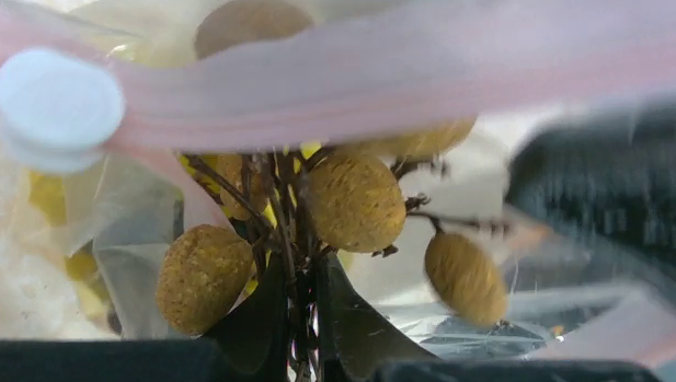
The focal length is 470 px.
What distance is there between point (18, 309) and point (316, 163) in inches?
8.96

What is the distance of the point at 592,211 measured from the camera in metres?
0.076

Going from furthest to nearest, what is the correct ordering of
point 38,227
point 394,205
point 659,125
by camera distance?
point 38,227
point 394,205
point 659,125

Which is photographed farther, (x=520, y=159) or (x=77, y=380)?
(x=520, y=159)

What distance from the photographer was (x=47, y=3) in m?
0.275

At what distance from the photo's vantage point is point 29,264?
9.95 inches

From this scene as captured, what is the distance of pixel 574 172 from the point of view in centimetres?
7.4

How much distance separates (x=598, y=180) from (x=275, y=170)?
7.0 centimetres

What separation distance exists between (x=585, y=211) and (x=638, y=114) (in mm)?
16

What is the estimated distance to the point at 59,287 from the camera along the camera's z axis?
0.261m

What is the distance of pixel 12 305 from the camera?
0.807 ft

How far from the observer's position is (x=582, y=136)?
0.076m

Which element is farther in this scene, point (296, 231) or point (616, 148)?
point (296, 231)

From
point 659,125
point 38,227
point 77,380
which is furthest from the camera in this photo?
point 38,227

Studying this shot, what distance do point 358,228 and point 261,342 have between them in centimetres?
4.0

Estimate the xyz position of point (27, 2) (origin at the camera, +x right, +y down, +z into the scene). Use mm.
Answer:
(-184, -112, 269)

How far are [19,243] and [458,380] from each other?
285 mm

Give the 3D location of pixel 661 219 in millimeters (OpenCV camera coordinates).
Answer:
(48, 4, 73)

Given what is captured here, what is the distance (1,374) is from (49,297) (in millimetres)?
271

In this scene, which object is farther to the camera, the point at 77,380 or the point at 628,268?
the point at 628,268

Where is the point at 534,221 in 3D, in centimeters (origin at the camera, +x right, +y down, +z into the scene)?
(3.3, 0.5, 8.1)

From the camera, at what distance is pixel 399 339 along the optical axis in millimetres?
83

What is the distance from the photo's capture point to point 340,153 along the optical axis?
0.381ft
